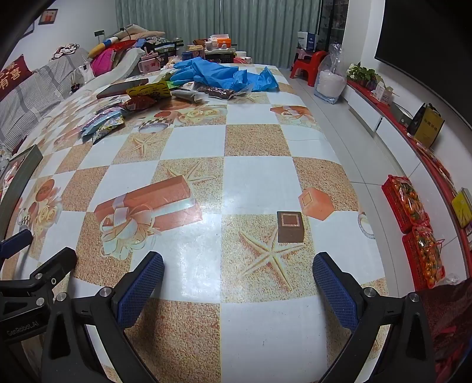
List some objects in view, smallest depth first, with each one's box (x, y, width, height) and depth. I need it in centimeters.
blue plastic packet: [81, 108, 42, 30], 20.1 cm
blue plastic packet: [92, 113, 32, 31], 20.2 cm
blue disposable glove: [192, 60, 46, 29], 25.3 cm
blue disposable glove: [170, 67, 27, 18], 27.5 cm
blue disposable glove: [247, 67, 32, 25], 27.6 cm
blue disposable glove: [174, 57, 28, 12], 28.9 cm
dark tablet: [96, 78, 53, 21], 32.6 cm
green potted plant: [347, 62, 33, 29], 122.4 cm
clear plastic bag: [314, 44, 33, 60], 138.5 cm
red plastic stool: [290, 51, 38, 36], 165.3 cm

